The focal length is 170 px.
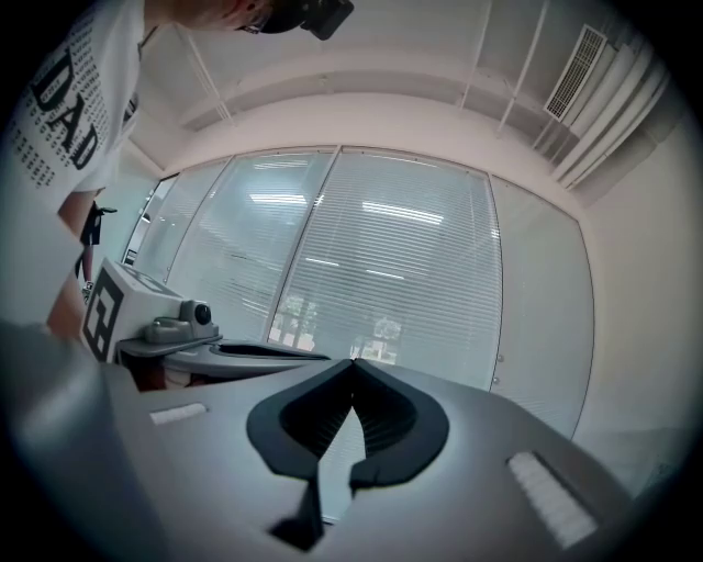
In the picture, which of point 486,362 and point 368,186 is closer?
point 486,362

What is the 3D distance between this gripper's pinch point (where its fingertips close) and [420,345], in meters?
0.726

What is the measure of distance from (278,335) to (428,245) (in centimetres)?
90.7

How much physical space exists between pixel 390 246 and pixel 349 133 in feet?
3.511

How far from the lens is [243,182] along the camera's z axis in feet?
3.550

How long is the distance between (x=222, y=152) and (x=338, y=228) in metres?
1.776

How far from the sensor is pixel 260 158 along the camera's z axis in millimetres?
1143

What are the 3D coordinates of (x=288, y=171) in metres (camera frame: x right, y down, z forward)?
(-0.471, -0.785, 1.056)

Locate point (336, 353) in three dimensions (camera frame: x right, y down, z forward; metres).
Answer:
(-0.072, 0.351, 0.725)

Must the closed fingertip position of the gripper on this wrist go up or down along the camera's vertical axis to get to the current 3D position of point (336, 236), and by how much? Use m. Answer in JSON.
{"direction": "up", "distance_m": 0.279}

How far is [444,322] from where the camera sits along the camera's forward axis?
0.720 meters

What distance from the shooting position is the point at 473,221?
0.837 meters

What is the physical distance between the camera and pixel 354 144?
1055mm

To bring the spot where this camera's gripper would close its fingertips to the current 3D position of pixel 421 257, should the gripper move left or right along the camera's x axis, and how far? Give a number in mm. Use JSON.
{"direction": "right", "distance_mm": 360}

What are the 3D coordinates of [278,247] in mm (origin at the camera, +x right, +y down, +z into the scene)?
(-424, -176, 898)

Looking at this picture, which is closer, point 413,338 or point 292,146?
point 413,338

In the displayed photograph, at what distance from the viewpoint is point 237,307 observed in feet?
2.713

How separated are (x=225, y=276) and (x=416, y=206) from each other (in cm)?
123.2

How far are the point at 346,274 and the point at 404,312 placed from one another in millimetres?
334

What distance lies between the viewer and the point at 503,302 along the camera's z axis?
701mm

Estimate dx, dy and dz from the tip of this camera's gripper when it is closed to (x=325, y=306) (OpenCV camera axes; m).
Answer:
(-0.122, 0.086, 0.683)

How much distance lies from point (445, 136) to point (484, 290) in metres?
1.279

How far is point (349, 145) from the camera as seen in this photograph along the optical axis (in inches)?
41.75

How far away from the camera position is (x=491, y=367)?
63.0 cm
